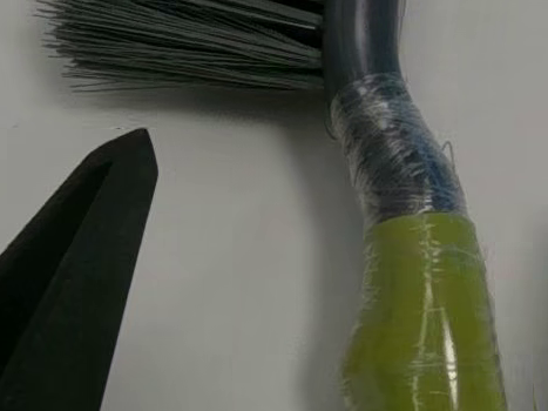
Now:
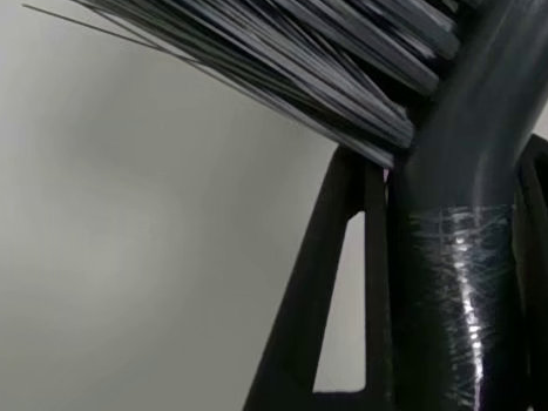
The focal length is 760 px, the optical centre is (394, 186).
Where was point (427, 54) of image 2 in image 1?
moved
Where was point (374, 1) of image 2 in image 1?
moved
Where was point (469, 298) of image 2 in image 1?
moved
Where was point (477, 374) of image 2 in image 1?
moved
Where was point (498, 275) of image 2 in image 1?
on the gripper
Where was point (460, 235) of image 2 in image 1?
moved
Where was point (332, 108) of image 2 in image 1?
on the gripper
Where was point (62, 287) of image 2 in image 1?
out of view
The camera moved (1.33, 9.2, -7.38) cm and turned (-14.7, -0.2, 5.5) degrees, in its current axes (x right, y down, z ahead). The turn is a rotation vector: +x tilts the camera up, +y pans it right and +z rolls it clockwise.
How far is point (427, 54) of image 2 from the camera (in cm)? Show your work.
In image 1: it moved, so can't triangulate
Depth ≈ 11.0 cm
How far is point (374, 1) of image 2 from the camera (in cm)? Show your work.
In image 1: it moved, so can't triangulate
Depth ≈ 10.8 cm
